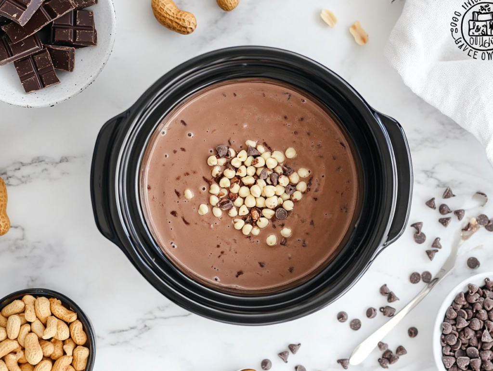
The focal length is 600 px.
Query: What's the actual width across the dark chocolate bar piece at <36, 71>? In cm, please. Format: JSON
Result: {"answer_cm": 3.4}
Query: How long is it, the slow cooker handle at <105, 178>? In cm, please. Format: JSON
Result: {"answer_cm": 10.3}
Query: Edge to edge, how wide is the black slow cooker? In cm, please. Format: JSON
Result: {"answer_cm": 29.1}
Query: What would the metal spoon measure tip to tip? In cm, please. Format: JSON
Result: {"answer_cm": 21.6}
